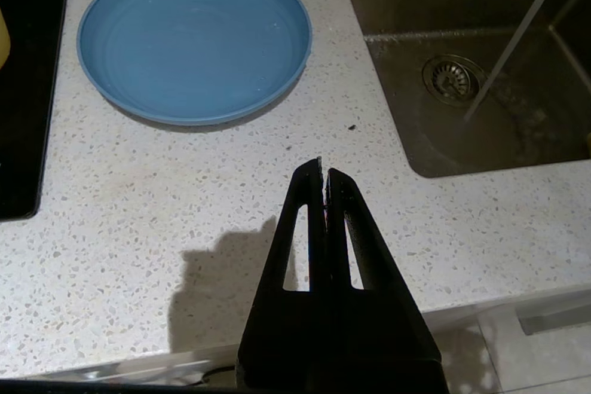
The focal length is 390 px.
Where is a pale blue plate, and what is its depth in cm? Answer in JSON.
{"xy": [195, 37], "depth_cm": 36.9}
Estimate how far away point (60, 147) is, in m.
0.311
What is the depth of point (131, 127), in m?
0.323
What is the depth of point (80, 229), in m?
0.282
